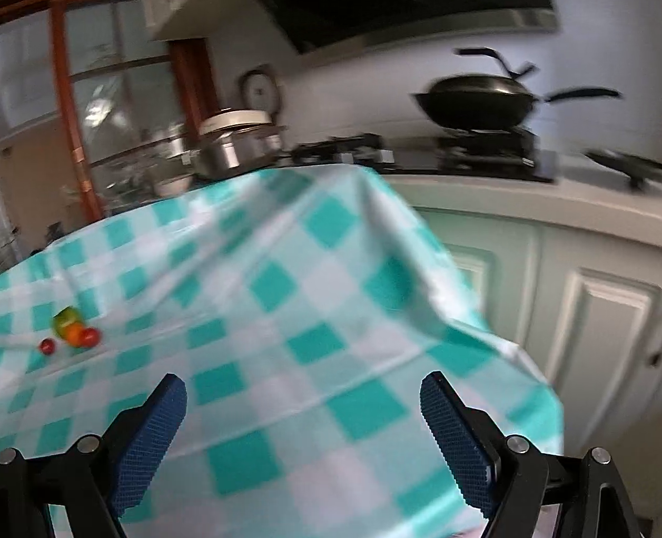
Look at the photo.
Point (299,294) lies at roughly 409 millimetres from the camera.
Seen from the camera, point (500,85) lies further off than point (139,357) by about 146 millimetres.
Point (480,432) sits 72 millimetres from the camera.
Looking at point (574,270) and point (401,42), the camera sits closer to point (574,270).
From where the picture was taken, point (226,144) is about 1077 millimetres away.
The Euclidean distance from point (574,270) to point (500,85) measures 402 millimetres.
